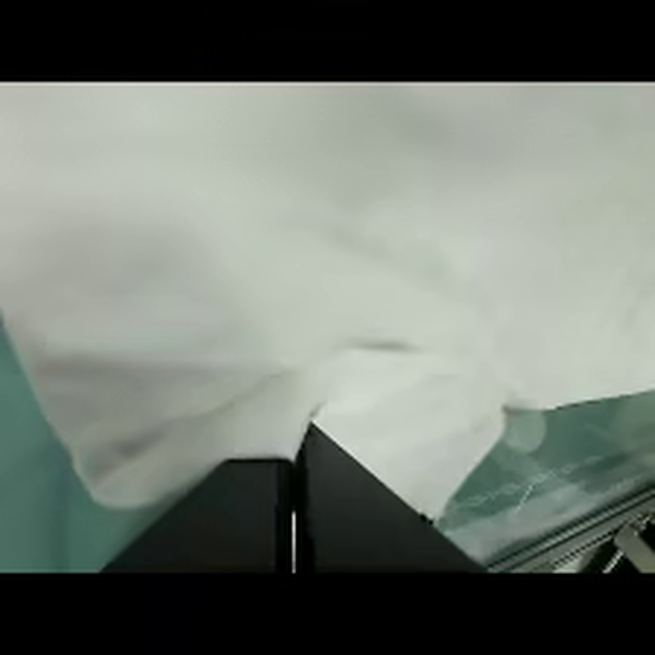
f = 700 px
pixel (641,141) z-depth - 26 cm
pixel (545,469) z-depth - 41 cm
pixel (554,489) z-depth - 45 cm
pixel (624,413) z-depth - 45 cm
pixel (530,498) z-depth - 43 cm
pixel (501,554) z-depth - 45 cm
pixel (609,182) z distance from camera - 26 cm
